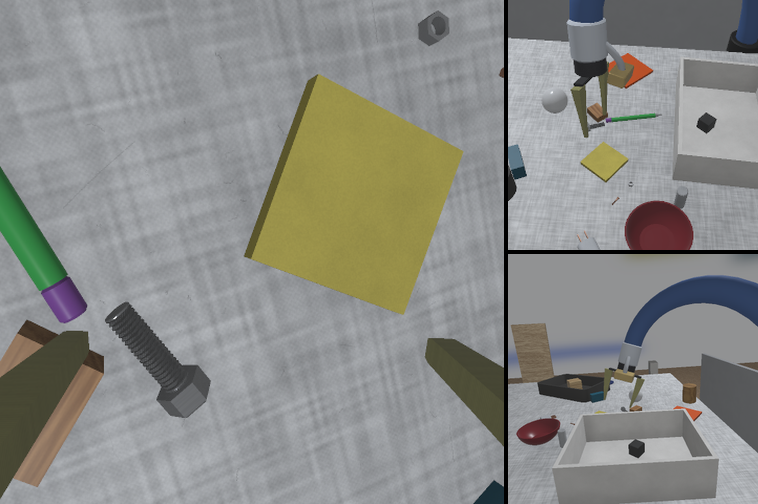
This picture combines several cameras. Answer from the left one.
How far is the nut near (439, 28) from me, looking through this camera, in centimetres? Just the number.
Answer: 16.6
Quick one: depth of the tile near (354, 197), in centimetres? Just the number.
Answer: 15.3
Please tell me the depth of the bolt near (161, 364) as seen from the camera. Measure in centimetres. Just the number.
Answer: 13.0
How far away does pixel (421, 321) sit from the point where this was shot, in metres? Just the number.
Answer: 0.180
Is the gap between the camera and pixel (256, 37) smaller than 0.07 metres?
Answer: No
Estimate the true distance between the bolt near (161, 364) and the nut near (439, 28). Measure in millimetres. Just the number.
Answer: 163
